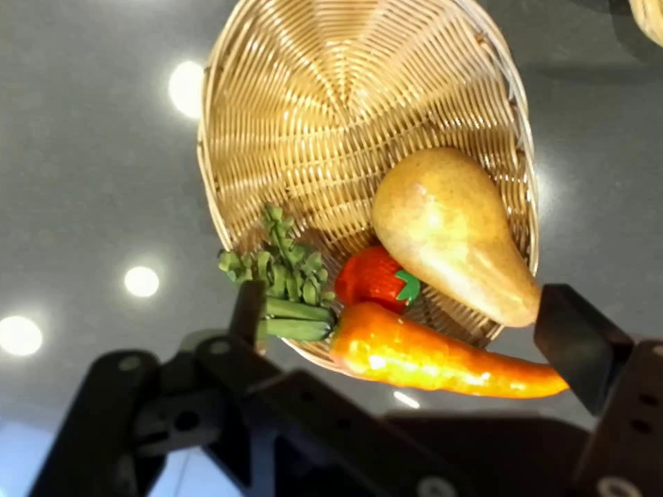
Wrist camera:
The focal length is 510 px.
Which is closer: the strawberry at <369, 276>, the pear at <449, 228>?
Going with the pear.
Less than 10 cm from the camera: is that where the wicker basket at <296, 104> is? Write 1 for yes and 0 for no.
0
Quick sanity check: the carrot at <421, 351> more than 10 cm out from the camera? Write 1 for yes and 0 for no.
1
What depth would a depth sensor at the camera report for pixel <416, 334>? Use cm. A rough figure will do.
Roughly 26 cm.
